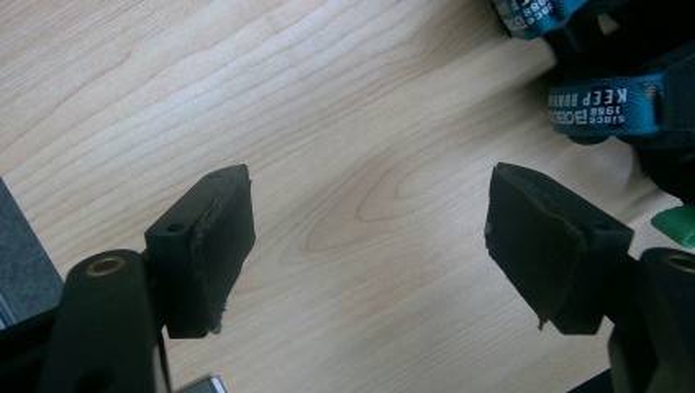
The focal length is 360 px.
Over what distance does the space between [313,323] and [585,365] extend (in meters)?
0.14

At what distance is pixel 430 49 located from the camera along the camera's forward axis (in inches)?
6.89

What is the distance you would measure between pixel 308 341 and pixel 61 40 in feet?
0.65

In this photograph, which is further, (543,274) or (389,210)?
(389,210)

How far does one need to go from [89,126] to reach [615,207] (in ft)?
0.88

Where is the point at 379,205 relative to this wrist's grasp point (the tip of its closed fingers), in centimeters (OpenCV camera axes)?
(1.1, 0.9, 7.0)

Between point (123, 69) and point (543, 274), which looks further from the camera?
point (123, 69)

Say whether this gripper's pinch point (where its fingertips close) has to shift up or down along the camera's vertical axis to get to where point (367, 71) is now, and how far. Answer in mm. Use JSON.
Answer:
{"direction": "up", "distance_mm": 58}

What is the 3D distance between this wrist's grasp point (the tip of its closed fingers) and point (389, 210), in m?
0.07

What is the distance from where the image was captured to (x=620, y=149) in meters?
0.17

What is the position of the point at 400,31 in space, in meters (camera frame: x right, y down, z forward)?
(0.026, -0.082, 0.175)

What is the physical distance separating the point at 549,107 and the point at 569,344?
11.8 centimetres

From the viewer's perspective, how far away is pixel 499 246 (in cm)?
10.1

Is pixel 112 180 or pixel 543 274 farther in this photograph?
pixel 112 180

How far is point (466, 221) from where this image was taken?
177mm

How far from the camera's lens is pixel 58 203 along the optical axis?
182 millimetres

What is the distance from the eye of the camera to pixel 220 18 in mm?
177

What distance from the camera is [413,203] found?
0.582ft

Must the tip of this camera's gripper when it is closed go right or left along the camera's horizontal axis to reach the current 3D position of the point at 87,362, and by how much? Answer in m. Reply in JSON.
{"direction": "left", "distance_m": 0.042}

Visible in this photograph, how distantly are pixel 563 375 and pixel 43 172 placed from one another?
0.28 meters

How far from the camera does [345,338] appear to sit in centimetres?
18.0

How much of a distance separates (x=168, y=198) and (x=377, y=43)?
5.17 inches

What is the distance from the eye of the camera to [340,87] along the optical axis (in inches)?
6.96

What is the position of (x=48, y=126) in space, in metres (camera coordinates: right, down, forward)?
(-0.154, -0.036, 0.181)

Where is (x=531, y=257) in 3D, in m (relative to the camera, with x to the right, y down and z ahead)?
(0.045, 0.015, 0.087)
